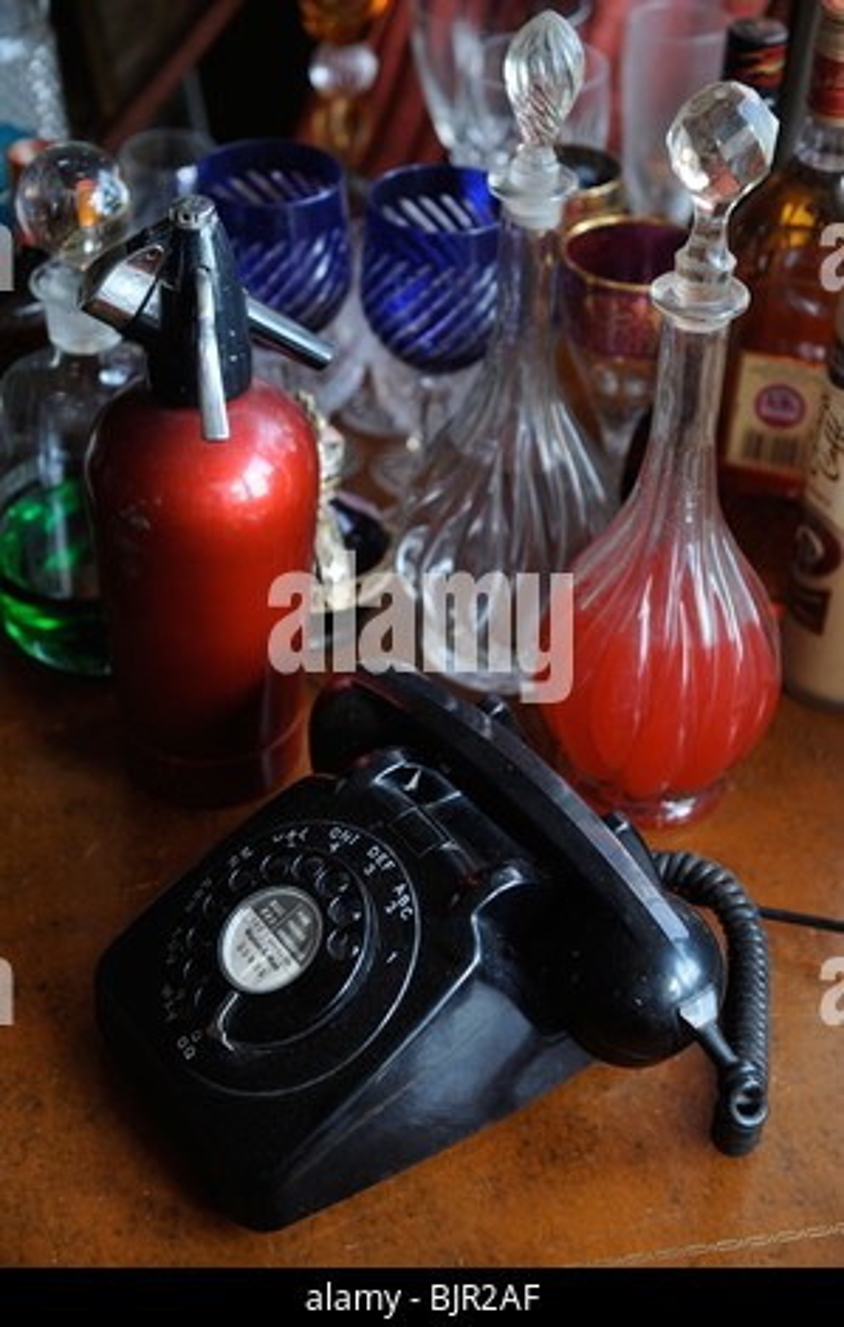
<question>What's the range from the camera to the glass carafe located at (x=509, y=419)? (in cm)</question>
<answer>approx. 116.7 centimetres</answer>
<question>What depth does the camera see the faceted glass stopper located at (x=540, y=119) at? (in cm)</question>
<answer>approx. 103.7 centimetres</answer>
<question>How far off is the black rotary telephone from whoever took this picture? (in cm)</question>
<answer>approx. 95.9 centimetres</answer>
